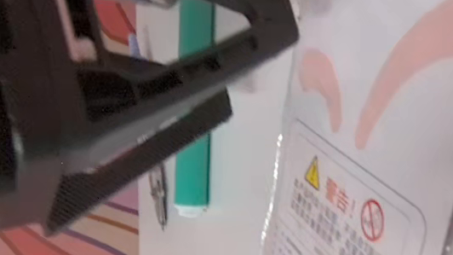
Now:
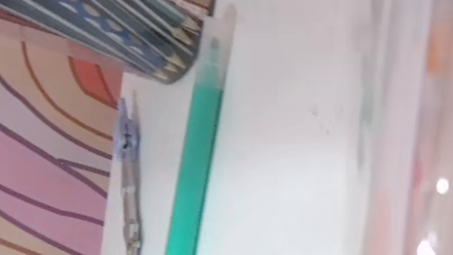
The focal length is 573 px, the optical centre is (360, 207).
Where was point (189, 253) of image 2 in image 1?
[203, 198]
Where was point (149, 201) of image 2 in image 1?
hidden
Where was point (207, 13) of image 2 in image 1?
out of view
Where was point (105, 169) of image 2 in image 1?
hidden
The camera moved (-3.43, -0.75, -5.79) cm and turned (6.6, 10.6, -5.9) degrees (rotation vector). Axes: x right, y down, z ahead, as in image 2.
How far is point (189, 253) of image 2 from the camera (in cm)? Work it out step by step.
Same point in image 1: (203, 198)
Lens distortion: small
Without the rotation = (203, 198) rotated by (-6.6, -10.6, 5.9) degrees = (79, 243)
Disparity in x = 79 − 189 = -110 px
Pixels from centre = 79 − 360 = -281 px
Depth = (focal length × move right − pixels from centre × move ahead) / disparity = (573 × (-3.43) − (-281) × (-5.79)) / (-110) = (-1965.39 − 1626.99) / (-110) = -3592.38 / (-110) = 32.7 cm
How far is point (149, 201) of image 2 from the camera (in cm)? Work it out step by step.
Same point in image 1: hidden, so can't triangulate
Estimated depth ≈ 37.4 cm
